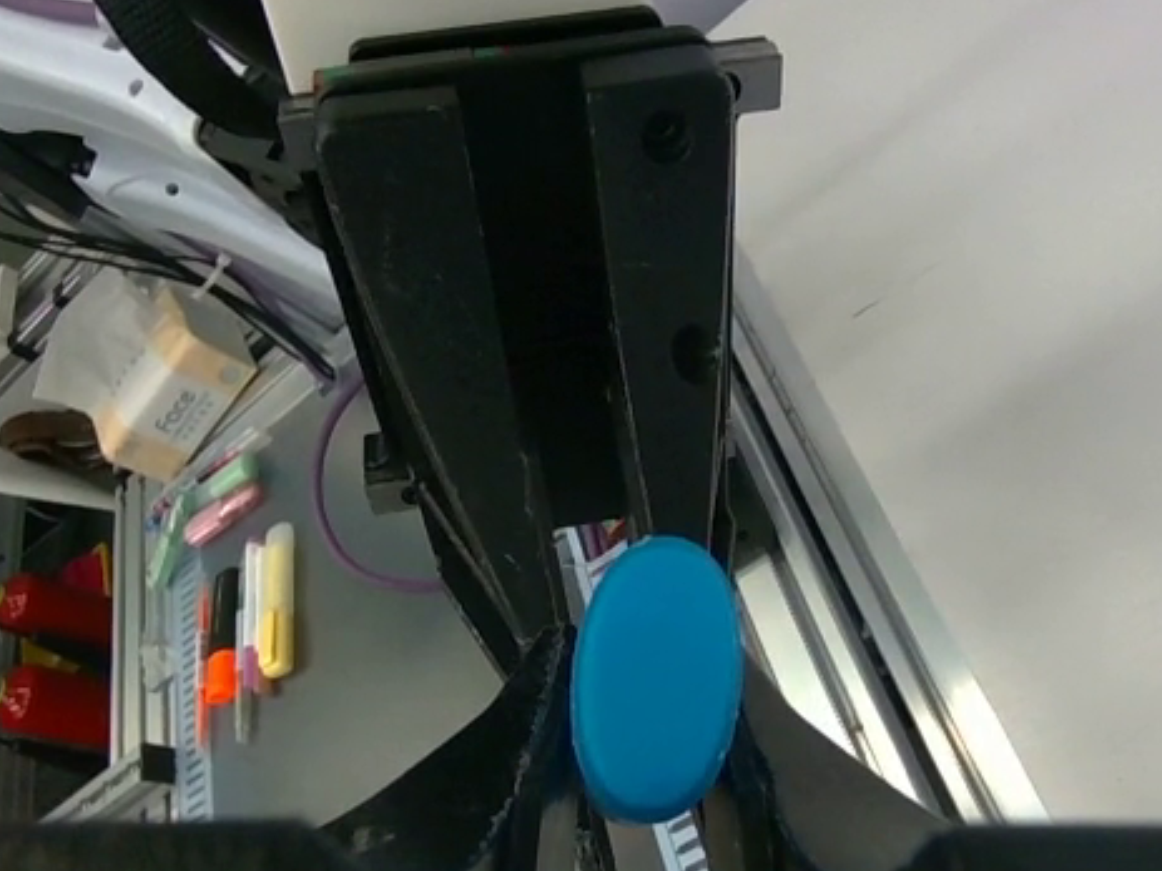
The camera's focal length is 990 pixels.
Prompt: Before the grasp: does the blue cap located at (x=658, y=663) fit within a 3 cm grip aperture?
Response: yes

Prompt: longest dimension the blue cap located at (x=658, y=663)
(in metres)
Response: Around 0.027 m, longest side.

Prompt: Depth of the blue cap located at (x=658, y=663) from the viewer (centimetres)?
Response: Maybe 9.3 cm.

